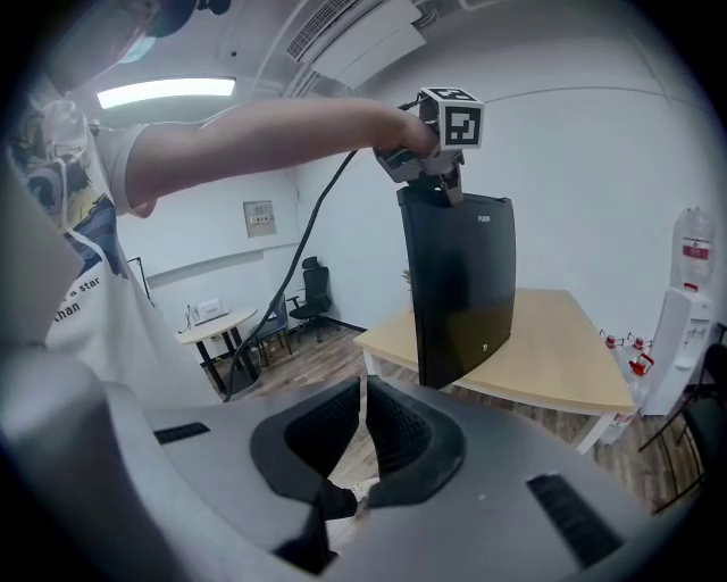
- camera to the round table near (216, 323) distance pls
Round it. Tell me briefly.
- Looking through the camera, the round table near (216, 323) is about 139 centimetres away.
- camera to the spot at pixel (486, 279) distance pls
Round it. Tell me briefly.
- Looking through the camera, the spot at pixel (486, 279) is about 38 centimetres away.
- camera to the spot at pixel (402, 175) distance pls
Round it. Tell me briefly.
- Looking through the camera, the spot at pixel (402, 175) is about 24 centimetres away.
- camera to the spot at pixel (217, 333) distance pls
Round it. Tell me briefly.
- Looking through the camera, the spot at pixel (217, 333) is about 118 centimetres away.
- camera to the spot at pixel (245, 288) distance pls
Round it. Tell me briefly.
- Looking through the camera, the spot at pixel (245, 288) is about 219 centimetres away.
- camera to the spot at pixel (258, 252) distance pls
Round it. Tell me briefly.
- Looking through the camera, the spot at pixel (258, 252) is about 226 centimetres away.
